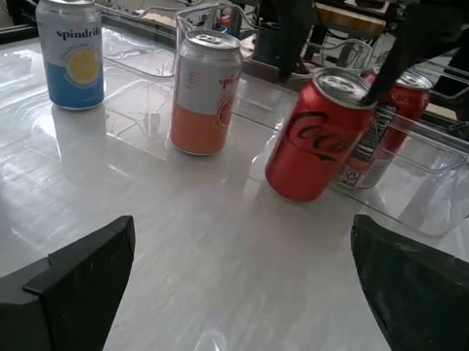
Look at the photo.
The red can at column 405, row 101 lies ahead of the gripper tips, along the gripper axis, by 7 in.
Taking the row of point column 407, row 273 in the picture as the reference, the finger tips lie above it.
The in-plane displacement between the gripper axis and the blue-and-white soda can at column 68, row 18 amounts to 6 in left and 4 in up.
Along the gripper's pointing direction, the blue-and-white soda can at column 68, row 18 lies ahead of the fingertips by 11 in.
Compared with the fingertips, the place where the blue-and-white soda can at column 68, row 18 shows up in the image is higher.
